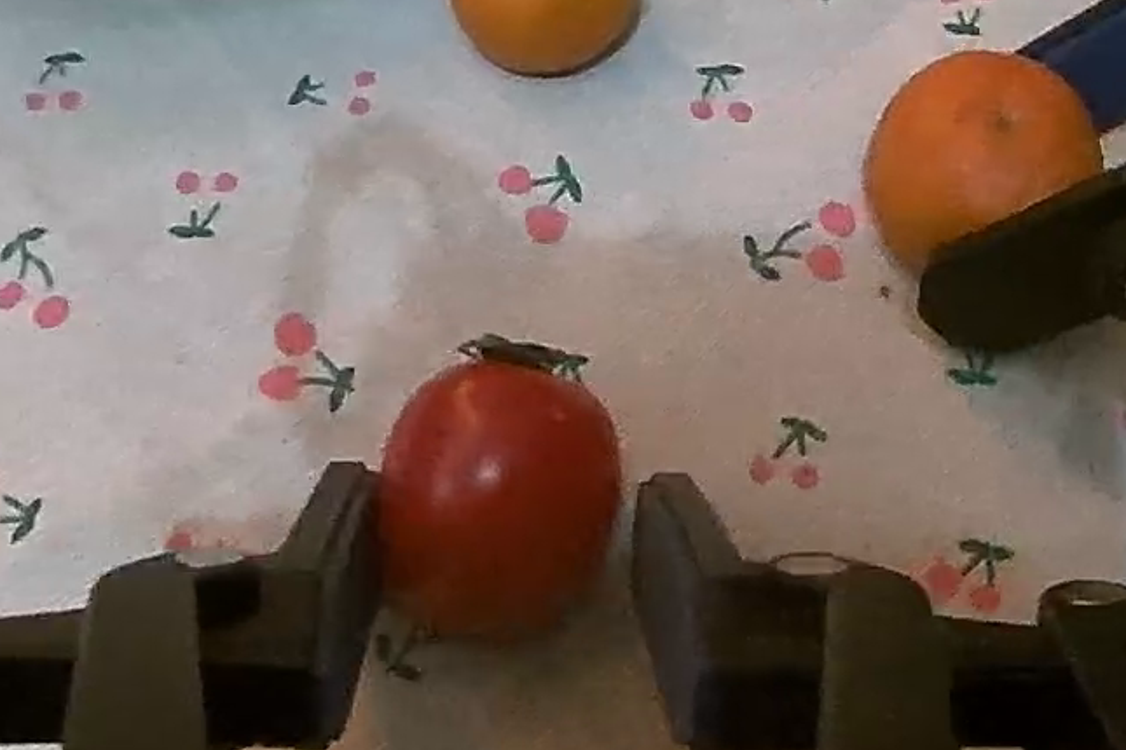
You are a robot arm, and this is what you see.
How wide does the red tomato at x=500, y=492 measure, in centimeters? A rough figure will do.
Width-wise, the red tomato at x=500, y=492 comes in at 3 cm.
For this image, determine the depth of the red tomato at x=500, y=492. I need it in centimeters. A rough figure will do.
Seen from the camera, the red tomato at x=500, y=492 lies at a depth of 14 cm.
